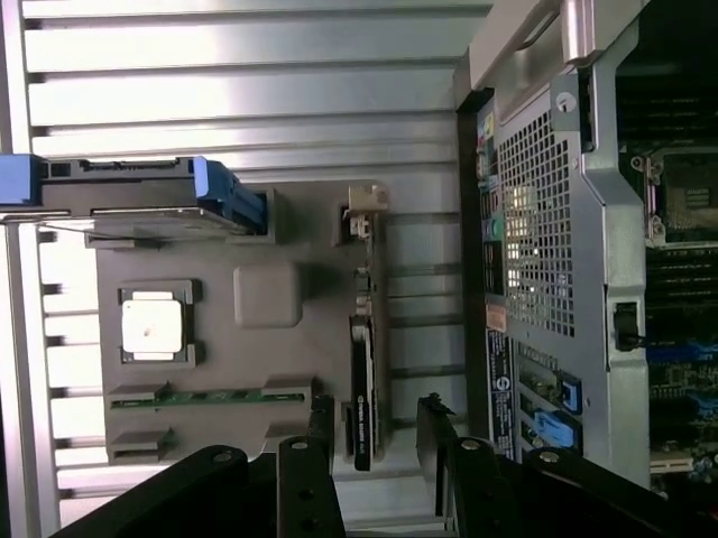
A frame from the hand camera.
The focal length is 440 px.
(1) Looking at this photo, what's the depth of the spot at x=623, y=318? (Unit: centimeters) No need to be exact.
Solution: 18 centimetres
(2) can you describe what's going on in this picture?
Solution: a black gripper is reaching in over a workspace with computer parts. a grey holder on the left has a chip, a green circuit stick, a black card and a drive caddy with blue ends slotted into it. on the right there's an open metal computer case with circuit boards showing inside.
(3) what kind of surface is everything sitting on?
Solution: it's a shiny silver metal surface with long parallel grooves.
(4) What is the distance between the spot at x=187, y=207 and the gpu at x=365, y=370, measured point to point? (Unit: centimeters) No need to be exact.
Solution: 14 centimetres
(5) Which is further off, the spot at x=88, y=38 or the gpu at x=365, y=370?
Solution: the spot at x=88, y=38
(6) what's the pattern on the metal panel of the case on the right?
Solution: a grid of small holes
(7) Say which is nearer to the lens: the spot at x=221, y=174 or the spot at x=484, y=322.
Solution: the spot at x=221, y=174
